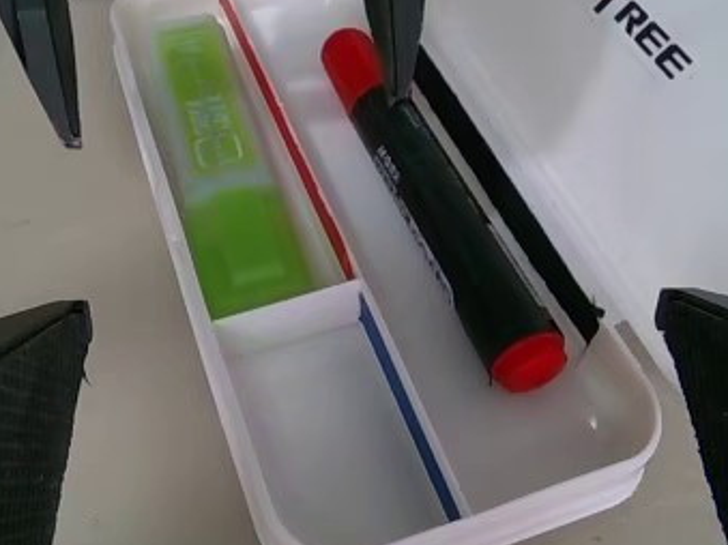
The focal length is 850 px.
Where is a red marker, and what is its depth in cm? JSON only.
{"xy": [520, 346], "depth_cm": 18.9}
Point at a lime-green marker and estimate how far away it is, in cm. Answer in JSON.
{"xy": [243, 241], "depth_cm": 21.2}
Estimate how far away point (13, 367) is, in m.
0.079
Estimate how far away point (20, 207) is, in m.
0.248
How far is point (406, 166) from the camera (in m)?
0.222
